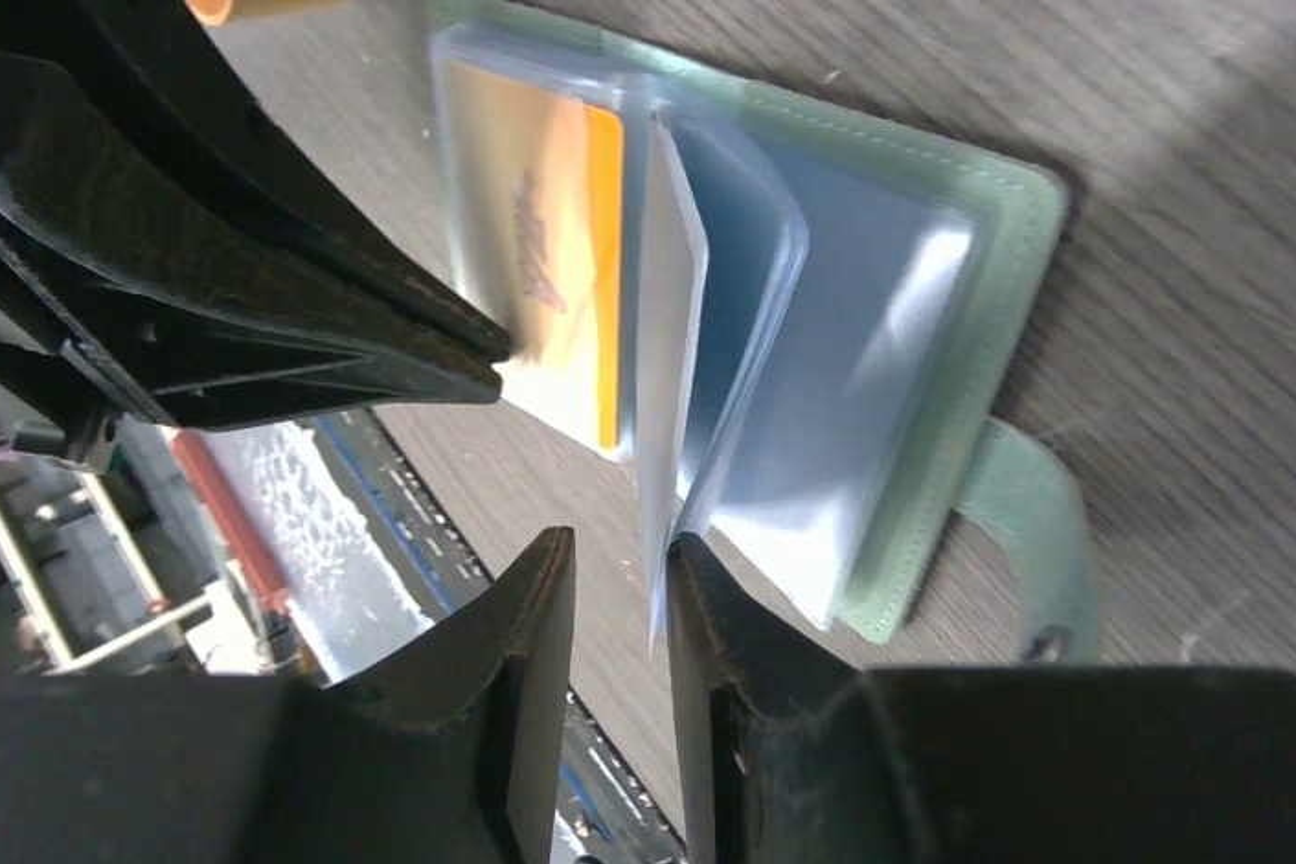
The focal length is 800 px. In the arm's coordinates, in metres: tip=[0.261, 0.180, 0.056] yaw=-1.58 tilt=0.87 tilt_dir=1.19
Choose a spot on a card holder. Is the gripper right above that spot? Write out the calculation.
Card holder: at (877, 228)
Spot straight below the gripper: (747, 469)
Gap right in the picture ≈ 0.017 m
Gap up in the picture ≈ 0.056 m
Picture right, in the arm's axes = (cos(yaw), sin(yaw)) = (cos(-1.58), sin(-1.58)) = (-0.009, -1.000)
Picture up, in the arm's axes = (-sin(yaw), cos(yaw)) = (1.000, -0.009)
Move = gap right × picture right + gap up × picture up = 0.017 × (-0.009, -1.000) + 0.056 × (1.000, -0.009) = (0.056, -0.018) m
New position = tip + move = (0.261, 0.180) + (0.056, -0.018) = (0.317, 0.162) m
Length of the move = √(0.056² + (-0.018)²) = 0.059 m
Lined up (within 0.02 m)? 0.059 ≥ 0.02, so no
